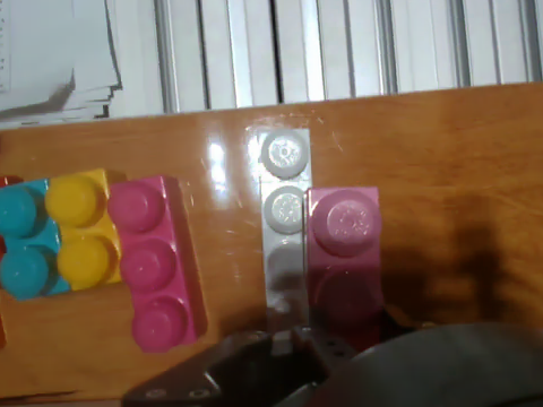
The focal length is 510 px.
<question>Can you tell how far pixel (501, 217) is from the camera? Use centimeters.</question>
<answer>21.3 cm</answer>
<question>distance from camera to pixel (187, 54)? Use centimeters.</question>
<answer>31.2 cm</answer>
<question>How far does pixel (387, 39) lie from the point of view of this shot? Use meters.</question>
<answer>0.303 m</answer>
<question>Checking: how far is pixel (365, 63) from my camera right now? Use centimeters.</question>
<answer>30.2 cm</answer>
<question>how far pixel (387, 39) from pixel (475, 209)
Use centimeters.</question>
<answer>13.5 cm</answer>
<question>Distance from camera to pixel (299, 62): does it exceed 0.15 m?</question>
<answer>yep</answer>
